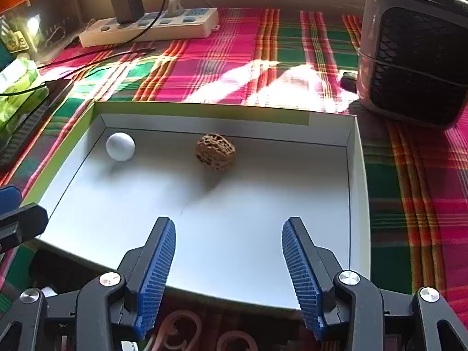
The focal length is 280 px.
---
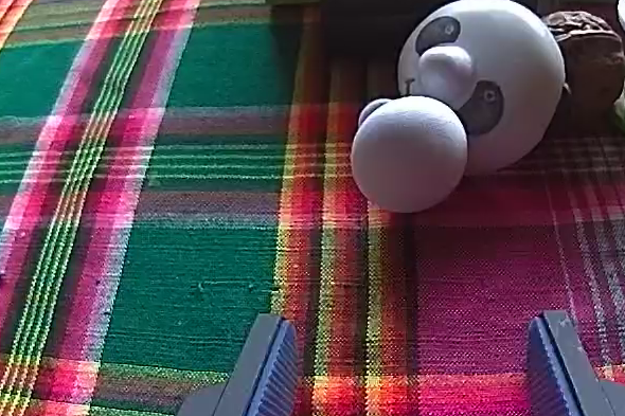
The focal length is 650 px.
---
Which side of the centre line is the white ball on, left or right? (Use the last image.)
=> Right.
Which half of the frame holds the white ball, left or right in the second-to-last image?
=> Left.
